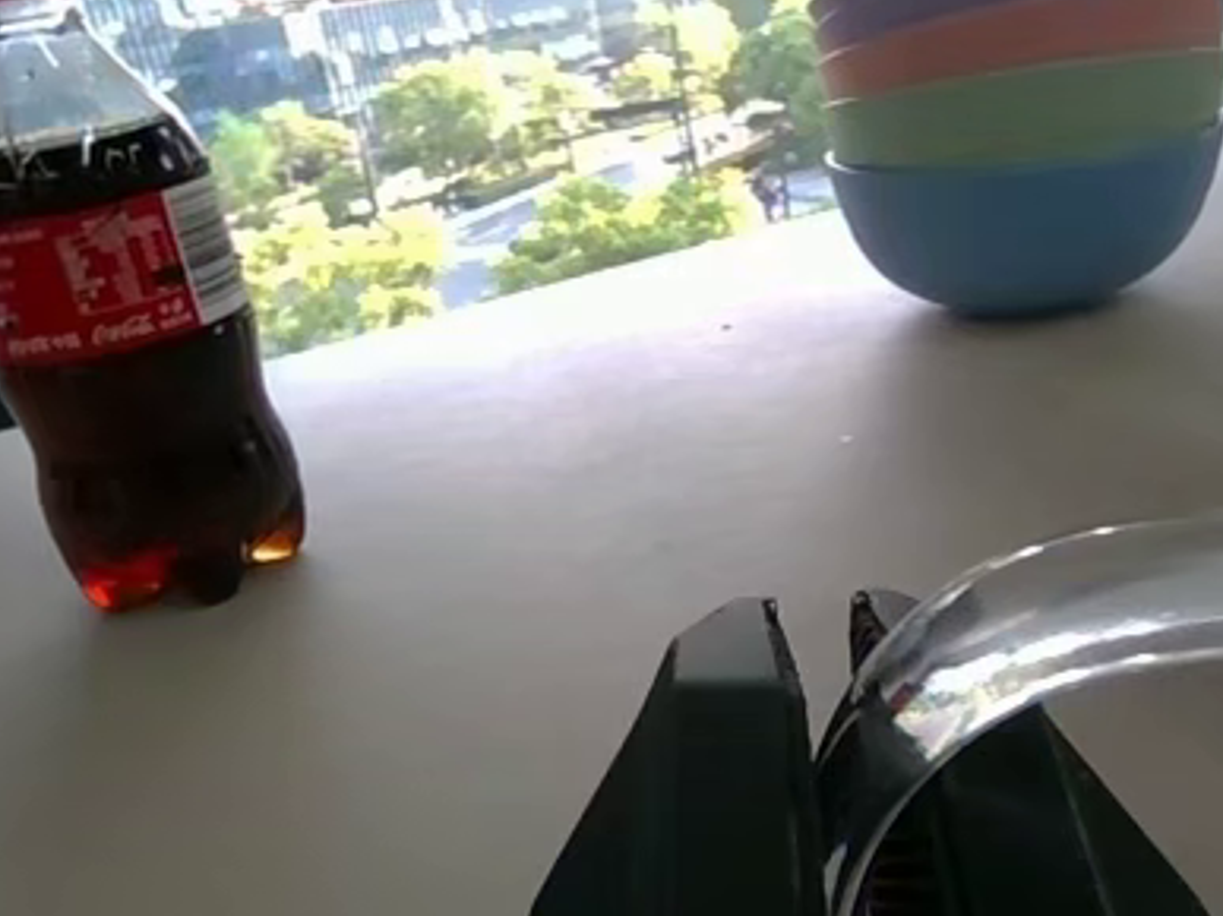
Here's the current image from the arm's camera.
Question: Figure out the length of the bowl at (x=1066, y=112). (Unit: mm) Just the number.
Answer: 123

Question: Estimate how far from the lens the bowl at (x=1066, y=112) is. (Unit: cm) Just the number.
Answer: 36.2

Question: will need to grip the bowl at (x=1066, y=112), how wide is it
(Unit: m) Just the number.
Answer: 0.025

